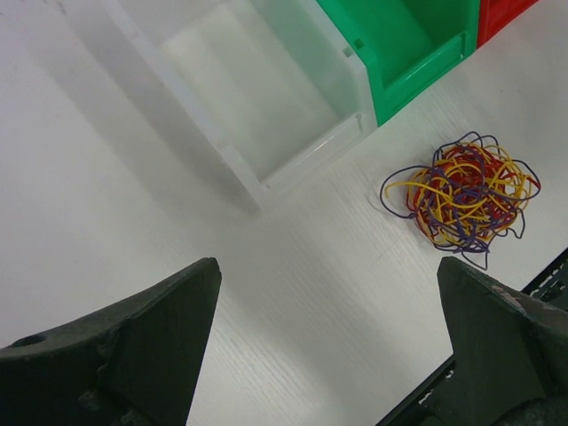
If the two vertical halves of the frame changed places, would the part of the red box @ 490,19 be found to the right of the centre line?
no
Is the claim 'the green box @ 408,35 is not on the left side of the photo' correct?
yes
